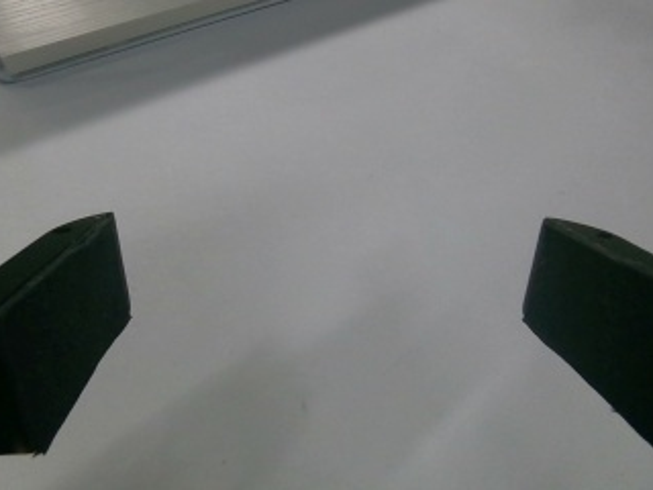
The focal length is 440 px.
Q1. Is a metal-edged slab visible? Reply YES or NO.
A1. YES

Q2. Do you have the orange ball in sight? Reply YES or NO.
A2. NO

